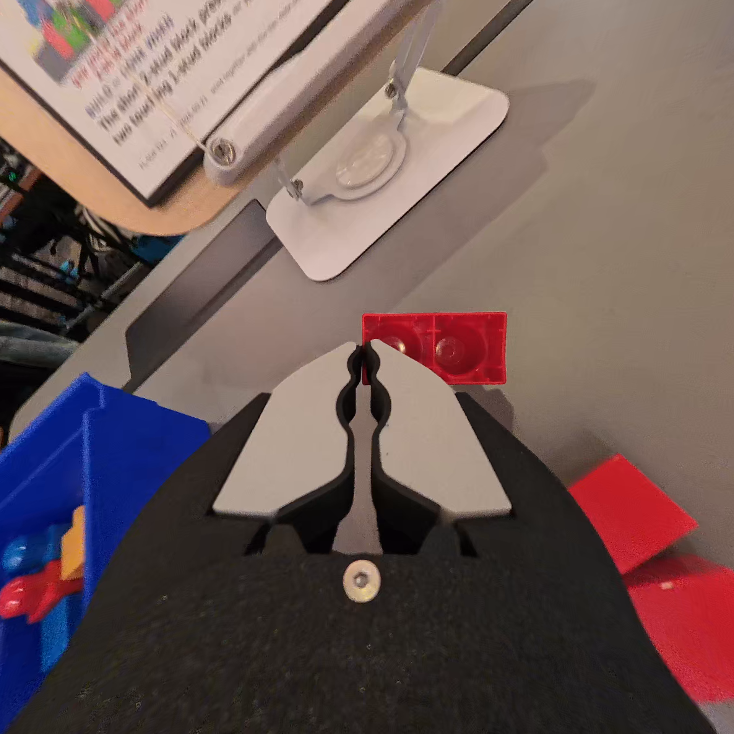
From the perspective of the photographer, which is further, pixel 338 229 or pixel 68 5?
pixel 338 229

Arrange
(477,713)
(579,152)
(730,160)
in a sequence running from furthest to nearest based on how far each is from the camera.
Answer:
(579,152)
(730,160)
(477,713)

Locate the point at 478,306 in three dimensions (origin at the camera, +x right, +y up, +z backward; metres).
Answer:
(0.077, 0.042, -0.211)

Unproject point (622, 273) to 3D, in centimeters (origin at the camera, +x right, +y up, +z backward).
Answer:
(14.9, 5.4, -17.9)

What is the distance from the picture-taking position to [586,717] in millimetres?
37

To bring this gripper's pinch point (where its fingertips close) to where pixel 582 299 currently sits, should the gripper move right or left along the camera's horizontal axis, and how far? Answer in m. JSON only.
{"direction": "right", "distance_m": 0.129}

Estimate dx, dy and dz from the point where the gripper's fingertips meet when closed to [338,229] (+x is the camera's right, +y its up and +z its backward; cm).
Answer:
(-2.6, 12.2, -15.1)

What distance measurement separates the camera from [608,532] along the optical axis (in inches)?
4.80

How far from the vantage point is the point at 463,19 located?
1.059ft

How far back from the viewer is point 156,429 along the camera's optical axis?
0.229 meters

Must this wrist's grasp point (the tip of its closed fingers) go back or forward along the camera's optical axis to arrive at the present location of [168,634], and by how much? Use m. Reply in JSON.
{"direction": "back", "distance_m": 0.100}

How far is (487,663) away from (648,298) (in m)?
0.204

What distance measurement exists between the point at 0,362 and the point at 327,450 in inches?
52.21

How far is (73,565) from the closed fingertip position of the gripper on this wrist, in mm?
314

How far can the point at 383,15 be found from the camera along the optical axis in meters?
0.146

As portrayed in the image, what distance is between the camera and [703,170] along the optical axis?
178mm

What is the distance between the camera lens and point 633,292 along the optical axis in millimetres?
173

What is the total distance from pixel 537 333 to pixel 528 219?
0.088 m

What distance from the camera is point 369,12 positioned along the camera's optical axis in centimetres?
14.1

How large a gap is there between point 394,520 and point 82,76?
0.233 metres

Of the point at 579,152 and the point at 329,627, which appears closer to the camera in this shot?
the point at 329,627

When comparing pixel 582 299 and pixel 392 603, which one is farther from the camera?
pixel 582 299

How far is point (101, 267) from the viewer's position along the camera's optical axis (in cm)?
222.0

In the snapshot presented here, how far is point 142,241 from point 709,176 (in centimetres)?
204.5

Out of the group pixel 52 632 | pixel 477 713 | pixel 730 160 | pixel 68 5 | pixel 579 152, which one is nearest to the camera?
pixel 477 713

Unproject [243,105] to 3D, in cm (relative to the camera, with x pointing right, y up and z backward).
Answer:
(-6.2, 13.1, -15.4)

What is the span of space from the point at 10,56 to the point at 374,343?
0.208 metres
